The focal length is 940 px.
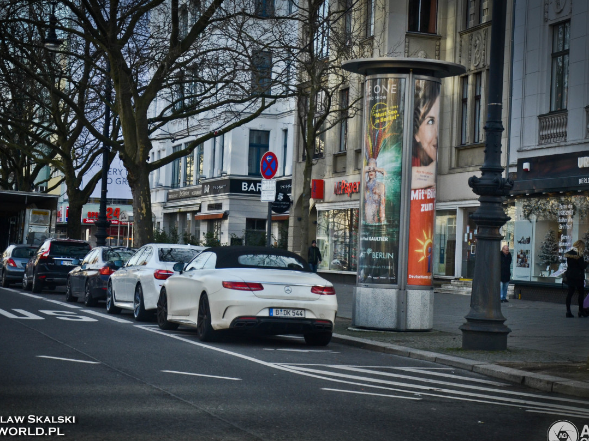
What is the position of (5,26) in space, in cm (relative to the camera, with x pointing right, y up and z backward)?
(-716, 480, -2329)

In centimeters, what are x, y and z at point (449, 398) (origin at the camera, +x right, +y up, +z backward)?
(145, -167, -886)

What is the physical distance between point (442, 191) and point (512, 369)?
69.9 ft

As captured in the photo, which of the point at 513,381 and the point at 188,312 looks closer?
the point at 513,381

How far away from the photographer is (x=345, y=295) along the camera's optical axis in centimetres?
2888

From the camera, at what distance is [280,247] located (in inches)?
1659

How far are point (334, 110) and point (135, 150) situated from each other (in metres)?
7.10

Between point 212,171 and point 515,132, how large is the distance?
26738 mm

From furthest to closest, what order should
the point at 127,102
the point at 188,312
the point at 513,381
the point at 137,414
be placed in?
the point at 127,102
the point at 188,312
the point at 513,381
the point at 137,414

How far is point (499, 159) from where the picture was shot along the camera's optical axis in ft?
44.2

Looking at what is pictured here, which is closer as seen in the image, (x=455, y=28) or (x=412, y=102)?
(x=412, y=102)

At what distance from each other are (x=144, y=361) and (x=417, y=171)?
700 cm

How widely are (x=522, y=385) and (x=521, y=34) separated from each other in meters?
19.5

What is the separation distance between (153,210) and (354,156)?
27194 mm

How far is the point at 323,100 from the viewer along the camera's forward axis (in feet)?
90.7

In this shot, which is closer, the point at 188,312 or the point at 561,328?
the point at 188,312

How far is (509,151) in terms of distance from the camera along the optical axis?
28.1 metres

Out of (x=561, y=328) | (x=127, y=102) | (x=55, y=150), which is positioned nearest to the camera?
(x=561, y=328)

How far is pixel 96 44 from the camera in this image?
26368mm

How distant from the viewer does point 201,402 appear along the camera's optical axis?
7.82 meters

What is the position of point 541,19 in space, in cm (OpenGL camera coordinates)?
(708, 577, -2718)

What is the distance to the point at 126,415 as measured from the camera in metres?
7.04

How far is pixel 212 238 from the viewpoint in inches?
1609
